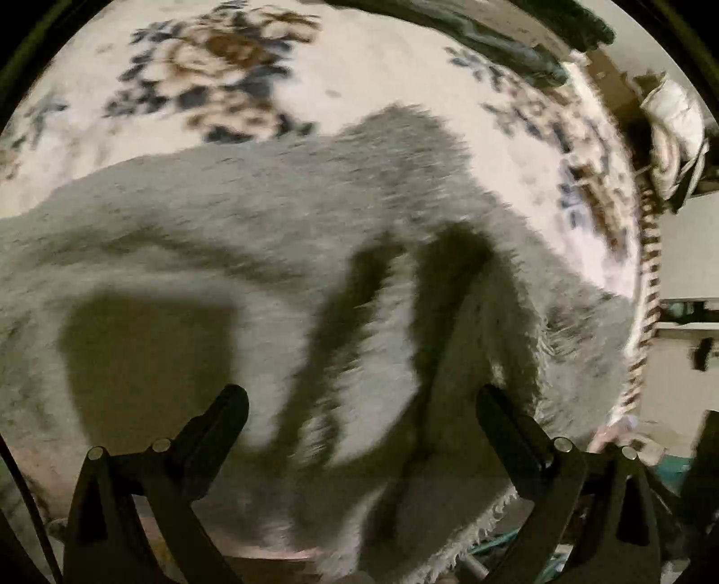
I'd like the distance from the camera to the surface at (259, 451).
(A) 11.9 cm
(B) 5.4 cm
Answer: A
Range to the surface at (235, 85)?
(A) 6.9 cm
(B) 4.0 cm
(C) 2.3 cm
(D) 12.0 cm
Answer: D
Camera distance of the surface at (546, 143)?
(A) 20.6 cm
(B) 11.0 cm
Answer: A
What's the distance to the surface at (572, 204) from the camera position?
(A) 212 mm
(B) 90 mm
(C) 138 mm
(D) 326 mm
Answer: A
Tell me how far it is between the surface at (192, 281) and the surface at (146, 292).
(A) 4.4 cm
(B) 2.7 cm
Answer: B
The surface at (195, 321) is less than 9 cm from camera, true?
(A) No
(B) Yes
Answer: A
